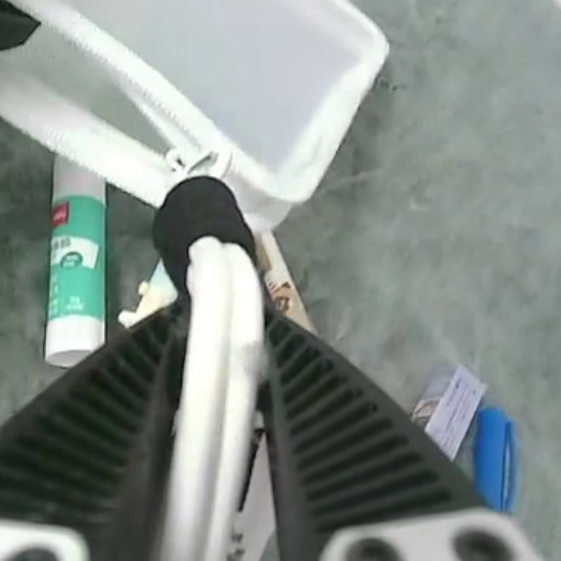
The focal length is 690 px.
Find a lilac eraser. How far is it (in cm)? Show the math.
Position in the image: (448, 400)
Edges: (425, 391), (471, 421)
Apparent size = sqrt((471 - 425)^2 + (421 - 391)^2) = 55 px
Actual size: about 2.2 cm
Depth = focal length * actual size / apparent size = 690 * 2.2 / 55 = 27.6 cm
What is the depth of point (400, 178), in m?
0.356
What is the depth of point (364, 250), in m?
0.316
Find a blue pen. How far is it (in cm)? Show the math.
Position in the image: (491, 452)
Edges: (472, 459), (517, 459)
Apparent size = 517 - 472 = 45 px
Actual size: about 1.8 cm
Depth = focal length * actual size / apparent size = 690 * 1.8 / 45 = 27.6 cm
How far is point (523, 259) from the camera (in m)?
0.356
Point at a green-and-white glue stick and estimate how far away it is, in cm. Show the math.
Position in the image: (75, 262)
Edges: (49, 261), (106, 264)
Apparent size = sqrt((106 - 49)^2 + (264 - 261)^2) = 57 px
Actual size: about 2.0 cm
Depth = focal length * actual size / apparent size = 690 * 2.0 / 57 = 24.2 cm
